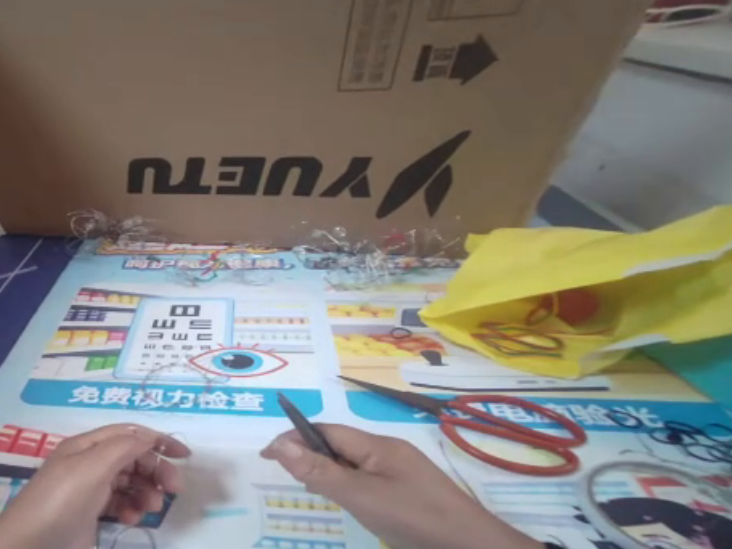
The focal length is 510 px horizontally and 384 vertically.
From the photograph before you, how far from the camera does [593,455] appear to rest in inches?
15.83

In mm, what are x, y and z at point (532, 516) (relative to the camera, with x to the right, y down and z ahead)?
(99, 196, 347)

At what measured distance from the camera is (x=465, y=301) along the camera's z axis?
48.7cm

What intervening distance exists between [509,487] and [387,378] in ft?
0.434

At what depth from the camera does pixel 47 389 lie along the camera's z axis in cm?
36.3

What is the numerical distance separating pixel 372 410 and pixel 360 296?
0.203 metres

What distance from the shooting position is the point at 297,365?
45.0 centimetres

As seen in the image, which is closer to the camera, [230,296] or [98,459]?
[98,459]

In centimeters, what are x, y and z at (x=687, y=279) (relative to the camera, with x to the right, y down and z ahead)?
(21.2, 1.4, 49.8)

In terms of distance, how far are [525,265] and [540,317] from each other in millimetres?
72

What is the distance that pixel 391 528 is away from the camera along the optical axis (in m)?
0.242

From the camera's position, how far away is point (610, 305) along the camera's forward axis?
1.813ft

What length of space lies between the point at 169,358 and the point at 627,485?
13.07 inches

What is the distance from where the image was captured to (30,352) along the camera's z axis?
16.01 inches

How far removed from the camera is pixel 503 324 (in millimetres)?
542

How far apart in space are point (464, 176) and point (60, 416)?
1.634 ft

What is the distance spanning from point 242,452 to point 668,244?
1.195 ft

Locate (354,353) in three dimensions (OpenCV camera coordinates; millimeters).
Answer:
(-7, 92, 479)

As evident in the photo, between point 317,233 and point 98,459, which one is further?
point 317,233

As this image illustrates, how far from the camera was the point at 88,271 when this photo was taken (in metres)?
0.564
